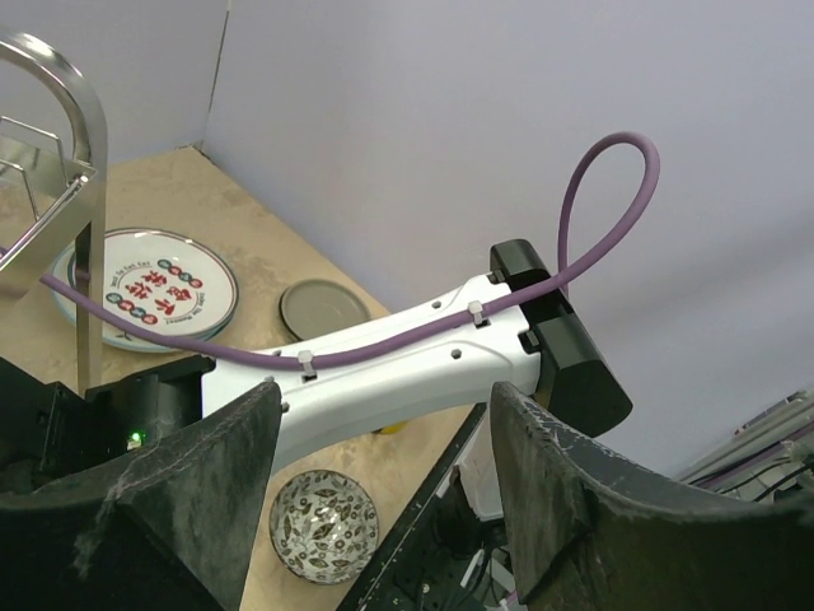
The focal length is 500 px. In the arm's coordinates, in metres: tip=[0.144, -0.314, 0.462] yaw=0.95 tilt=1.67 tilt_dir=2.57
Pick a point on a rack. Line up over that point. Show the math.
Rack: at (71, 181)
Going straight down, the gripper lands: below the picture
Gap right in the picture ≈ -0.156 m
Gap up in the picture ≈ 0.149 m
Picture right, in the arm's axes = (cos(yaw), sin(yaw)) = (cos(0.95), sin(0.95)) = (0.582, 0.813)
Picture up, in the arm's axes = (-sin(yaw), cos(yaw)) = (-0.813, 0.582)
Move = gap right × picture right + gap up × picture up = -0.156 × (0.582, 0.813) + 0.149 × (-0.813, 0.582) = (-0.212, -0.040) m
Goal = tip + move = (0.144, -0.314) + (-0.212, -0.040) = (-0.068, -0.354) m
Length of the move = √((-0.212)² + (-0.040)²) = 0.216 m
Lined up before moving (within 0.02 m)? 0.216 ≥ 0.02, so no
